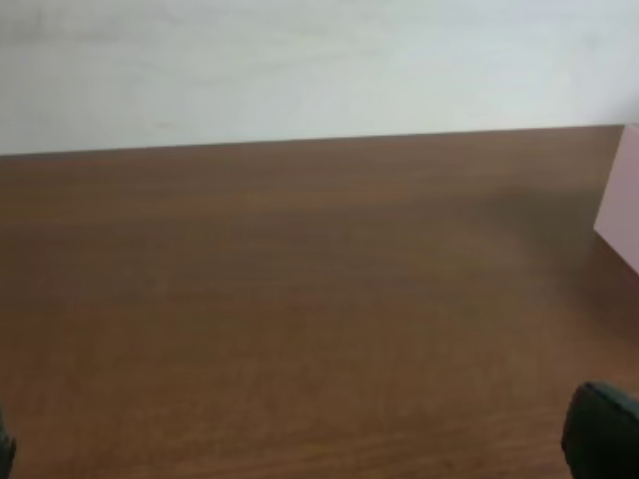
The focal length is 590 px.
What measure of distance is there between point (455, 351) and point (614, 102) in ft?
1.495

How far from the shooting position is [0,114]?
1.862 feet

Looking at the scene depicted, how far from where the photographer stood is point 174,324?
0.377 metres

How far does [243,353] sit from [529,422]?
0.536 ft

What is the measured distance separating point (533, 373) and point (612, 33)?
447 millimetres

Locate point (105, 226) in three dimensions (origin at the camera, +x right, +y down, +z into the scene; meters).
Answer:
(-0.175, -0.011, 0.474)

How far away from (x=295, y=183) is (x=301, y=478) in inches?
12.15

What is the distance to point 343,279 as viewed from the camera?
1.384ft

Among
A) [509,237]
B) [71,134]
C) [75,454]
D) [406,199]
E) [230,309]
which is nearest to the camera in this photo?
[75,454]

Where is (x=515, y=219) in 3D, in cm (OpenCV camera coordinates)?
(16.3, -1.7, 49.9)

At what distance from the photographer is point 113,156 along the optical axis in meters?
0.591

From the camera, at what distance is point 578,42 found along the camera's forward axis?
62.4 cm

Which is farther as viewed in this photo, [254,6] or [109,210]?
[254,6]

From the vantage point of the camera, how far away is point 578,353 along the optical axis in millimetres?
364

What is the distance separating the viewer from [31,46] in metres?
0.538

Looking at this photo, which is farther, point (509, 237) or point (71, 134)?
point (71, 134)

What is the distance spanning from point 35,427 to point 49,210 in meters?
0.242

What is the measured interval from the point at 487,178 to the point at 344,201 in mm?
146

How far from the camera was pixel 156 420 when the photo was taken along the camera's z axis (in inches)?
12.32

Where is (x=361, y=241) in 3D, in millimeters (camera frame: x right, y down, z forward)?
(32, 1, 464)

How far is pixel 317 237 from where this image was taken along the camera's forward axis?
0.468 m

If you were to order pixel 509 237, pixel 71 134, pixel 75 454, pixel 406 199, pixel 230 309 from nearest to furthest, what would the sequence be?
pixel 75 454 → pixel 230 309 → pixel 509 237 → pixel 406 199 → pixel 71 134
